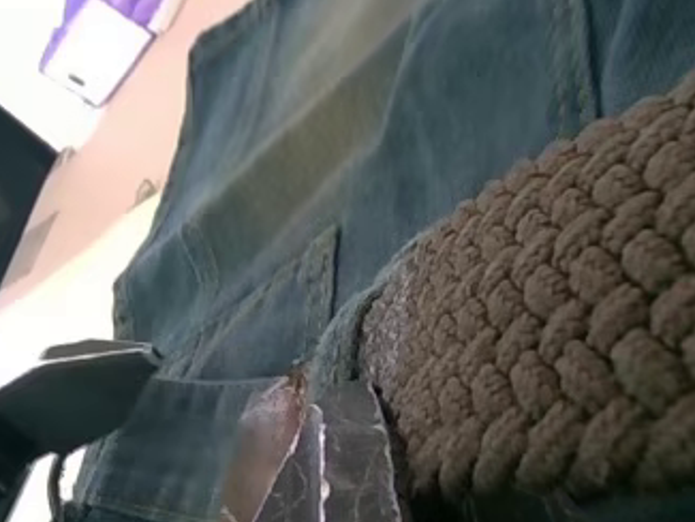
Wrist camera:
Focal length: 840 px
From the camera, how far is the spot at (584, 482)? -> 5.8cm.
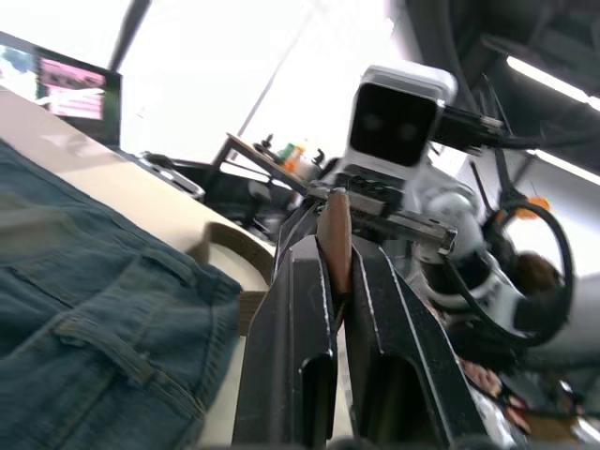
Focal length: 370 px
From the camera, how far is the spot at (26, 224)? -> 30.4cm.
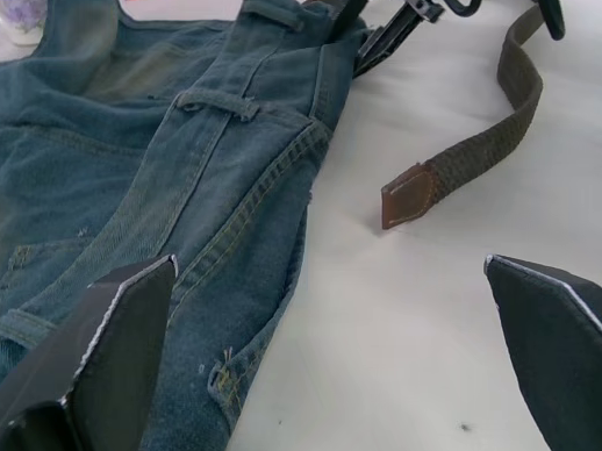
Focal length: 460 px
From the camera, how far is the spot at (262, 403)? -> 18.1cm.
